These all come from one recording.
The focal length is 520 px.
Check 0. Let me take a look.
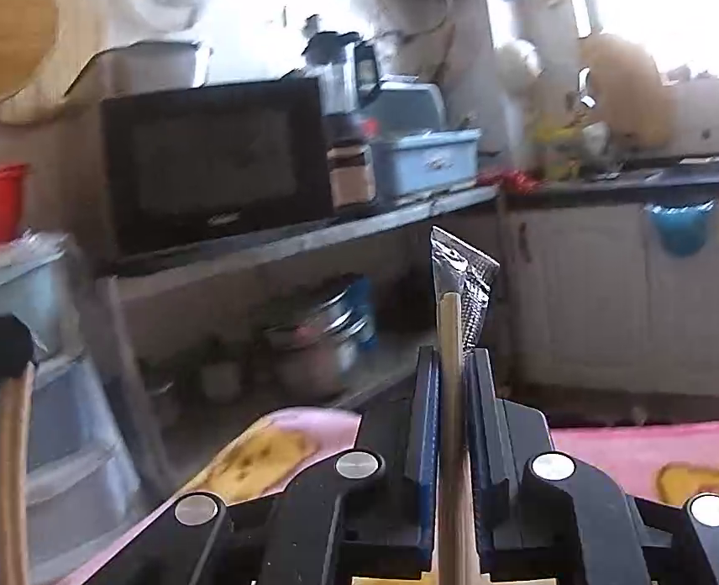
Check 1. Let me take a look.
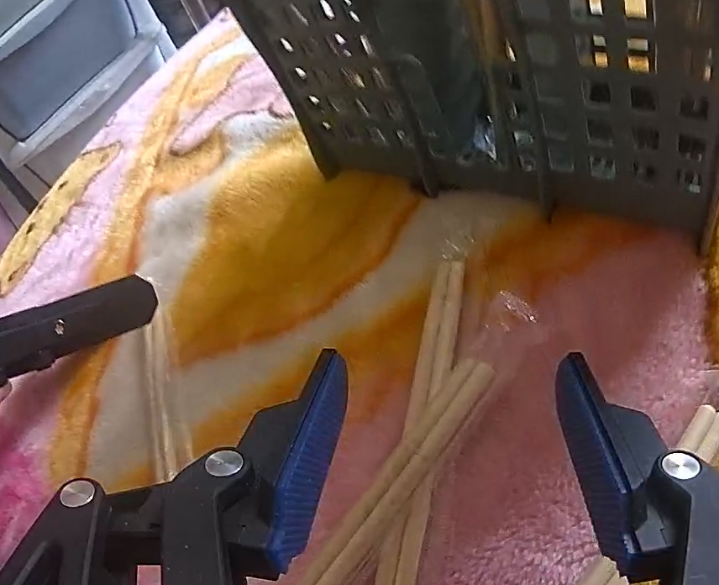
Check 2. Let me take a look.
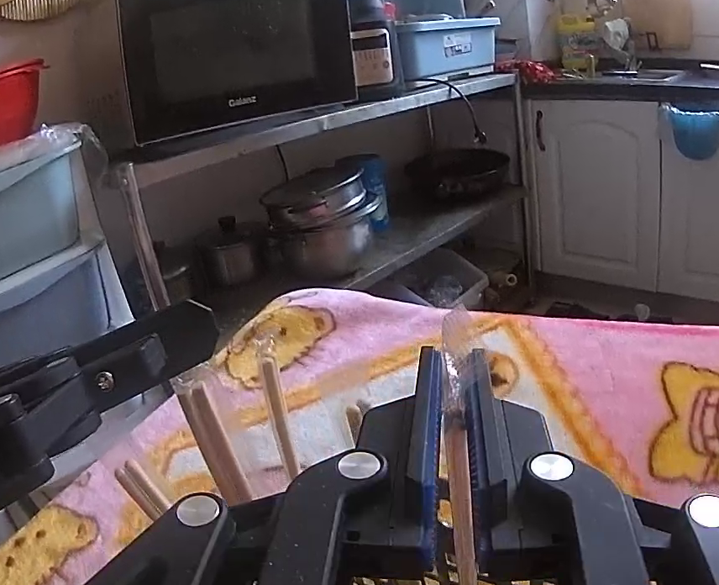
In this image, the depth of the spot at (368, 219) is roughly 110.9 centimeters.
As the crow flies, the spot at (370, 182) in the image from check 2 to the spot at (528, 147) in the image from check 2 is 58.9 centimeters.
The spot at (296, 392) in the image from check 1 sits 17.7 centimeters from the camera.
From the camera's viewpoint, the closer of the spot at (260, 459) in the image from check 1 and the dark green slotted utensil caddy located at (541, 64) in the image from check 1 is the spot at (260, 459) in the image from check 1.
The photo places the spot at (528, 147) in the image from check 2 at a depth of 148.2 centimeters.
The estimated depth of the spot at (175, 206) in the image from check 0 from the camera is 79.1 centimeters.
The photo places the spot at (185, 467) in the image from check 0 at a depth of 86.7 centimeters.
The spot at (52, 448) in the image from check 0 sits 70.6 centimeters from the camera.
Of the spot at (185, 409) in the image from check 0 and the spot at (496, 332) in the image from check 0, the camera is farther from the spot at (496, 332) in the image from check 0.
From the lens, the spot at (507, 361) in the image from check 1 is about 15.2 centimeters away.
